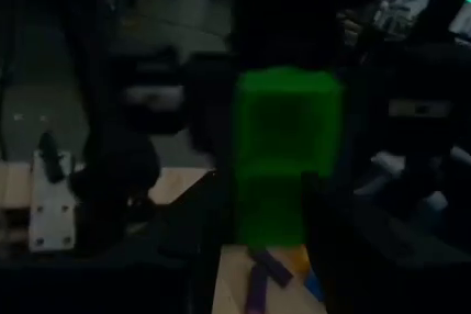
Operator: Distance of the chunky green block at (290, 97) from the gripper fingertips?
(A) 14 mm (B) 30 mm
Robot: B
